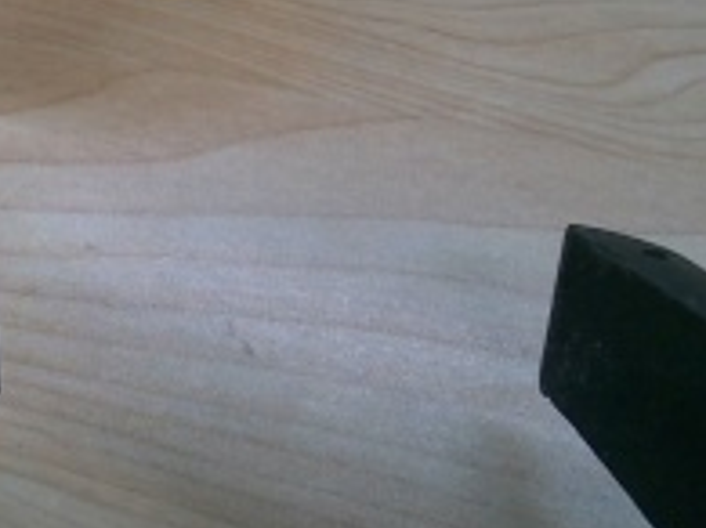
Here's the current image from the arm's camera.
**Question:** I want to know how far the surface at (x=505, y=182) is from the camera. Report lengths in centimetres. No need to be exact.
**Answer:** approximately 15 centimetres

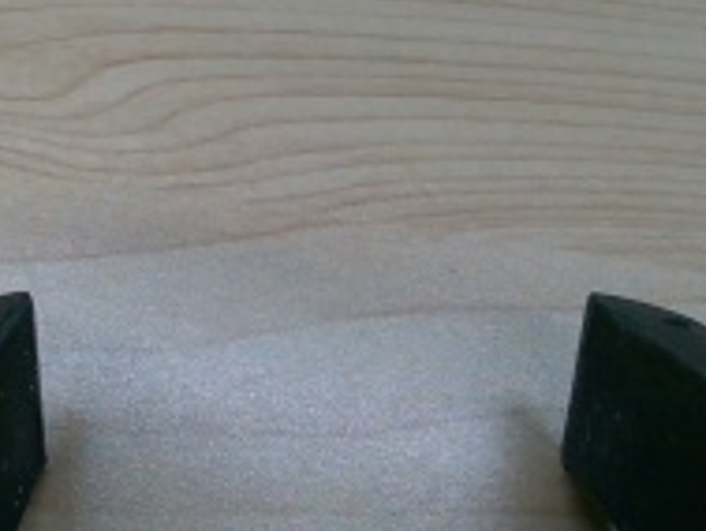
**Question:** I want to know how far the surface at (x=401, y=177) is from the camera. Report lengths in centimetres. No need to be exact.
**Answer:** approximately 13 centimetres

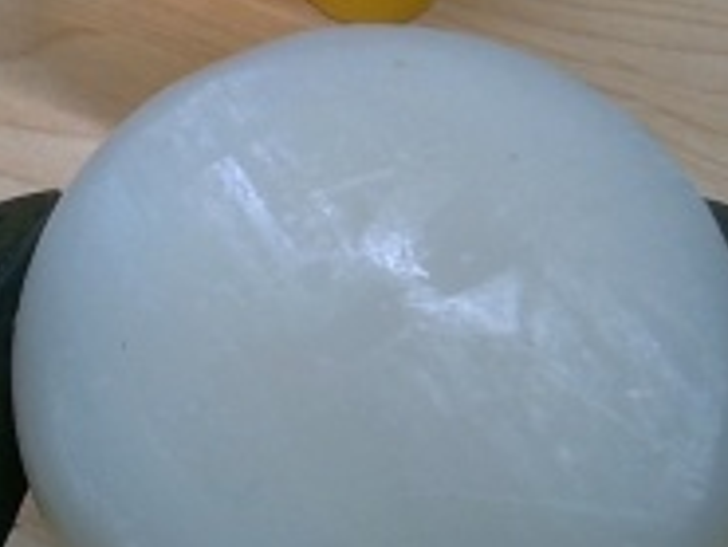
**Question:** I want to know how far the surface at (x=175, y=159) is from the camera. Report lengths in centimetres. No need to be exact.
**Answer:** approximately 8 centimetres

